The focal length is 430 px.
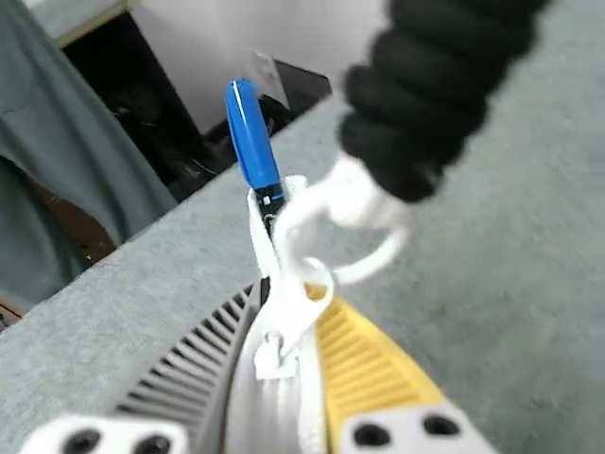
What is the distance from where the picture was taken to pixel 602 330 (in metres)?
0.295

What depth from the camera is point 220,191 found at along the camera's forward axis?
513mm

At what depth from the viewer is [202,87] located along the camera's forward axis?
5.735 ft

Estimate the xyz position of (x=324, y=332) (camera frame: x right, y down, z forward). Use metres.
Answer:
(0.008, 0.028, 0.111)

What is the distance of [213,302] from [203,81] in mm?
1502

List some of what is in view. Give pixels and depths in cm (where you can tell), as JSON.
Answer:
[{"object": "blue pen", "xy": [252, 142], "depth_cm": 14.2}, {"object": "bundled white cable", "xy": [331, 202]}]

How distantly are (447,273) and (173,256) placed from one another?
279 mm

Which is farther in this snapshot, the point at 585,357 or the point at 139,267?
the point at 139,267

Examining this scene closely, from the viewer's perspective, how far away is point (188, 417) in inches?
3.25

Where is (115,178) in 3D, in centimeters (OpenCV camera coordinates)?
(-39.5, -9.8, 96.3)

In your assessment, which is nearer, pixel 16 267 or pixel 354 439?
pixel 354 439

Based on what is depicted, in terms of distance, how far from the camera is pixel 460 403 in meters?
0.292

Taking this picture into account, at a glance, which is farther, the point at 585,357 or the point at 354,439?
the point at 585,357

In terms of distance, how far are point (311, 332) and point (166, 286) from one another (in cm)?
35.6

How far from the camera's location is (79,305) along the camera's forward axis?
458 millimetres

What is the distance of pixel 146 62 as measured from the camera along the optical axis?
1.505 metres

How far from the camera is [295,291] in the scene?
0.122m

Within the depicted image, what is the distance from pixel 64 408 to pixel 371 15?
41.66 inches
